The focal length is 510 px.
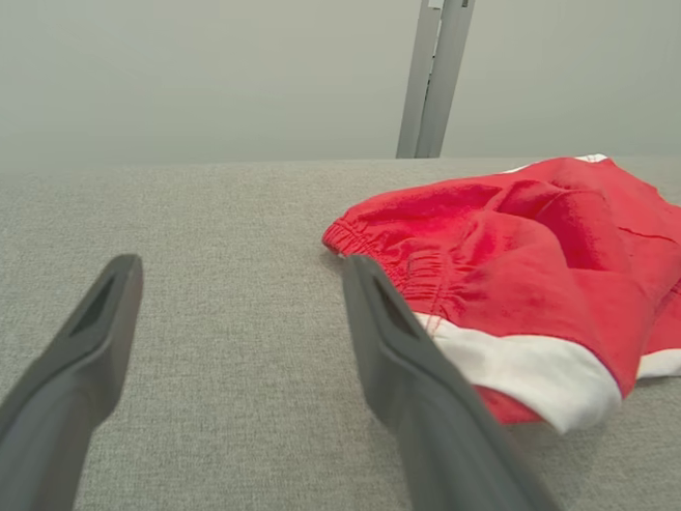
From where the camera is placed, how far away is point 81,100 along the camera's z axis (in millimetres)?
676

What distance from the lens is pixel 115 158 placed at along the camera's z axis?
28.84 inches

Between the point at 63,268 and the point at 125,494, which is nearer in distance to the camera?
the point at 125,494

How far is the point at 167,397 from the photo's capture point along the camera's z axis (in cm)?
23.5

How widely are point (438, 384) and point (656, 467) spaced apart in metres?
0.215

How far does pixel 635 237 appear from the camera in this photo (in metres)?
0.315

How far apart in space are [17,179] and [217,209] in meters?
0.215

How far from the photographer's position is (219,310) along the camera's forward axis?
0.286 m

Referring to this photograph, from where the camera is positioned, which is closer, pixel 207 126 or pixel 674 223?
pixel 674 223

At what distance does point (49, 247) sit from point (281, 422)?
214 mm

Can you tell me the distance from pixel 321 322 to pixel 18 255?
215mm

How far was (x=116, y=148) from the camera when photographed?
0.729 metres

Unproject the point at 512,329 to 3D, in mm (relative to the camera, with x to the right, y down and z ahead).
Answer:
(58, 25, 194)

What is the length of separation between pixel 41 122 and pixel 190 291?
564 mm

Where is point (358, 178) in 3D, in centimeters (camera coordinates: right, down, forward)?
(1.4, -6.8, 46.4)

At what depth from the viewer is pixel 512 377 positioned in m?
0.178

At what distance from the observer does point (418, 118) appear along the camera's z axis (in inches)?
32.50

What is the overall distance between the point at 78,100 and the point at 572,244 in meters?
0.670

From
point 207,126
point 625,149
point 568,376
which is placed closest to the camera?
point 568,376

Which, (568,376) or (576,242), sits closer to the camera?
(568,376)

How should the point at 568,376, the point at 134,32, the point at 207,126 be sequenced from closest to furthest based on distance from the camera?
the point at 568,376 → the point at 134,32 → the point at 207,126

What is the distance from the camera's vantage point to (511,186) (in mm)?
334

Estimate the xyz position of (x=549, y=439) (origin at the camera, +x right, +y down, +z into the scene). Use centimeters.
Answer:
(9.0, 8.2, 25.1)
